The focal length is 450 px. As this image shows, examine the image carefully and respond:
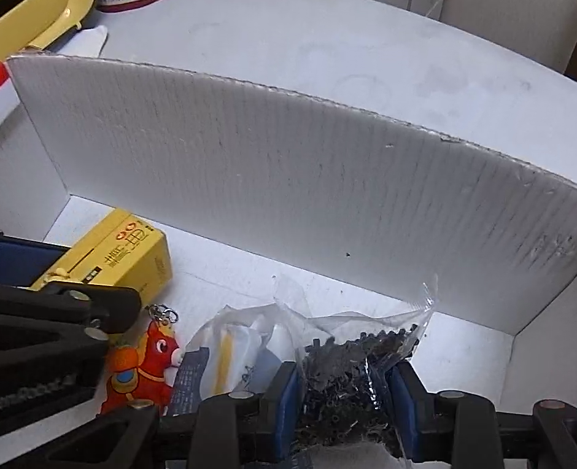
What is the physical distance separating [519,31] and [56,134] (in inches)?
39.42

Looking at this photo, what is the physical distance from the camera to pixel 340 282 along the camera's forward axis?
229mm

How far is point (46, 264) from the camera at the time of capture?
0.564ft

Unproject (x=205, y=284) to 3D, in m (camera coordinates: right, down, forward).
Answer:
(-0.043, 0.025, 0.233)

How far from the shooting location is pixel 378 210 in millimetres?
175

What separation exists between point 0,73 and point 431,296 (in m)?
0.24

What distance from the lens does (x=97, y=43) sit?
1.168 feet

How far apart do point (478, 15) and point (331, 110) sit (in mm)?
977

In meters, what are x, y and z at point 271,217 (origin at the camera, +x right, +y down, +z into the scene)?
(-0.008, -0.008, 0.207)

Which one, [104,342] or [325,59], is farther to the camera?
[325,59]

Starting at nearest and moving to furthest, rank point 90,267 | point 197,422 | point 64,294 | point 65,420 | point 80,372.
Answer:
point 197,422 < point 80,372 < point 64,294 < point 90,267 < point 65,420

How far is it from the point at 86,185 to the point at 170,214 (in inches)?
2.32

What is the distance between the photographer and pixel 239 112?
0.539 feet

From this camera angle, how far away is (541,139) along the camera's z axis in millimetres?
285

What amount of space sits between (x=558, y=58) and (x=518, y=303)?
0.95 m

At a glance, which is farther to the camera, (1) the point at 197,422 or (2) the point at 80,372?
(2) the point at 80,372

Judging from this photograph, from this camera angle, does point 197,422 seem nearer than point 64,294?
Yes

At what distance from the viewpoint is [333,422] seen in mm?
125

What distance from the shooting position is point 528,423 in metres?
0.08

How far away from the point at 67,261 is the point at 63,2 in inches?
11.29

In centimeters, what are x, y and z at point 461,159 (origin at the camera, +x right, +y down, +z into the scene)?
(5.5, -2.5, 13.9)

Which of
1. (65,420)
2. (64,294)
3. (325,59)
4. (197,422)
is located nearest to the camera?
(197,422)

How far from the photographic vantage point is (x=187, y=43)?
1.164ft
